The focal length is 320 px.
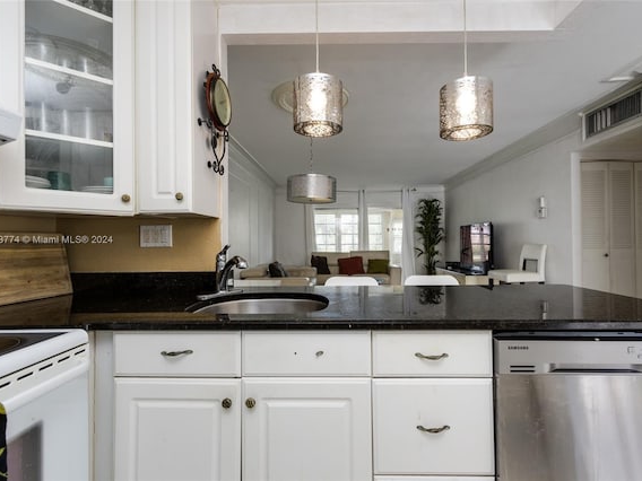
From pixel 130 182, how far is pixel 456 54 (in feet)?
7.48

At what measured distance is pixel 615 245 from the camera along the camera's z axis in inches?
138

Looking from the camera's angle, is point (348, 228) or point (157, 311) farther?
point (348, 228)

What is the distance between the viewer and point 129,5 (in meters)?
1.37

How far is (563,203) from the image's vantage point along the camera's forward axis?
3.71 m

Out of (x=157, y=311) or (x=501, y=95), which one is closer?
(x=157, y=311)

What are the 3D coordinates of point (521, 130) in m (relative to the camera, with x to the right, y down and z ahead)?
(2.49, -1.37, 3.88)

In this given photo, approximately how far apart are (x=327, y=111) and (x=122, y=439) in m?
1.47

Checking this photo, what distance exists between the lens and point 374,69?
97.7 inches

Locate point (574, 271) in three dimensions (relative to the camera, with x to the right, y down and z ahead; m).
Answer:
(2.91, 0.35, 3.56)

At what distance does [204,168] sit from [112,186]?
38 centimetres

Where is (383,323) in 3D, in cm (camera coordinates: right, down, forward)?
(21, 27, 104)

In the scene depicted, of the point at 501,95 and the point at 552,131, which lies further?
the point at 552,131

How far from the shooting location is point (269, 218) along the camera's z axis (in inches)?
281

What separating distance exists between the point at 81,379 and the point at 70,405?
7 cm

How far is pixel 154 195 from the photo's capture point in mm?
1410

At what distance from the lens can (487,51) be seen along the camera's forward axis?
2.23 m

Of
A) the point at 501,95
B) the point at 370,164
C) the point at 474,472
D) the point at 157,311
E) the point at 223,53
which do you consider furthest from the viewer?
the point at 370,164

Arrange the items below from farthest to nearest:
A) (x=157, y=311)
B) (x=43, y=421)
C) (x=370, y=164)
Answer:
1. (x=370, y=164)
2. (x=157, y=311)
3. (x=43, y=421)

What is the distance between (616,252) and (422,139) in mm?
2583

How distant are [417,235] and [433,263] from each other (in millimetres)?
765

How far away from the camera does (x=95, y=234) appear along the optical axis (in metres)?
1.75

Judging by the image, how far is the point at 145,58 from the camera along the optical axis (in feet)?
4.58
